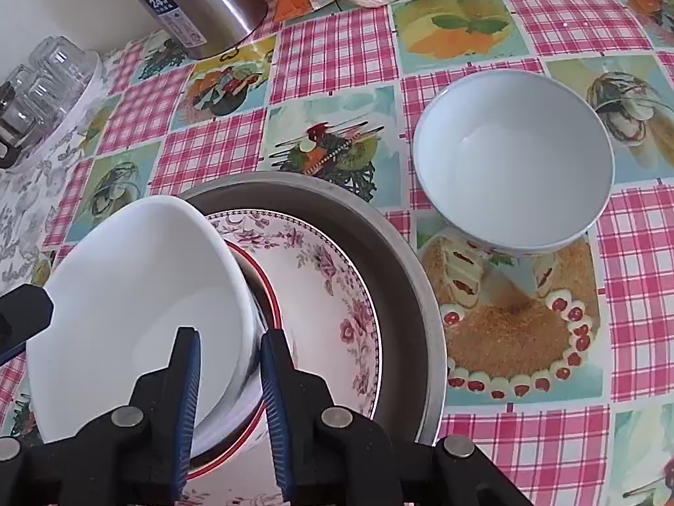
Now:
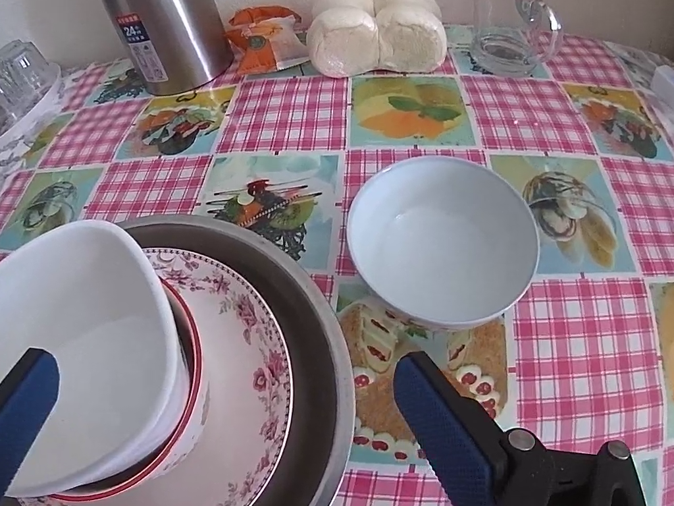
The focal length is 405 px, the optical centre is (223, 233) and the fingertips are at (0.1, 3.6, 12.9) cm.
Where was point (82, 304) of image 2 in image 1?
[155, 283]
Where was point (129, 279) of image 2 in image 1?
[197, 249]
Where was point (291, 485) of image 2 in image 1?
[388, 439]
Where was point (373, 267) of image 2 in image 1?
[447, 197]
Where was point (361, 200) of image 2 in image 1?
[424, 128]
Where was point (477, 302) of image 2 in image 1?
[560, 220]
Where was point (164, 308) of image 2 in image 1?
[235, 274]
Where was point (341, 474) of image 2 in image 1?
[438, 420]
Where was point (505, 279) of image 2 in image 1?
[584, 191]
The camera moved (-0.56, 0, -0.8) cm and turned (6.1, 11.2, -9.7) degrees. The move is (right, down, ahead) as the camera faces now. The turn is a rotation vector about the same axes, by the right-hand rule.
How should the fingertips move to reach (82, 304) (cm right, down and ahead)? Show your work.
Match in image 1: (155, 283)
Lens distortion: too large to triangulate
Depth ≈ 18.5 cm
Right of the camera ≈ -6.8 cm
Down from the camera ≈ 3.4 cm
Offset = (right, down, depth) - fingertips = (-6.8, 3.4, 18.5) - (0.1, 3.6, 12.9) = (-6.9, -0.2, 5.6) cm
Is that point where the fingertips would close? no
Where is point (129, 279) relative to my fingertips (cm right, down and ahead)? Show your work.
Match in image 1: (197, 249)
Lens distortion: small
With the camera's turn undone = (197, 249) rotated by (-6.1, -11.2, 9.7) degrees = (109, 282)
Shift in x = 109 - 129 = -20 px
Pixels from centre = 109 - 223 = -114 px
Depth = (focal length * move right - pixels from centre * move ahead) / shift = (405 * (-0.56) - (-114) * (-0.8)) / (-20) = (-226.8 - 91.2) / (-20) = -318 / (-20) = 15.9 cm
Right of the camera = (x - centre x) * depth / focal length = (129 - 223) * 15.9 / 405 = -3.7 cm
Down from the camera = (y - centre y) * depth / focal length = (279 - 233) * 15.9 / 405 = 1.8 cm
Offset = (right, down, depth) - fingertips = (-3.7, 1.8, 15.9) - (0.1, 3.6, 12.9) = (-3.8, -1.8, 3.0) cm
Is that point where the fingertips would close? no
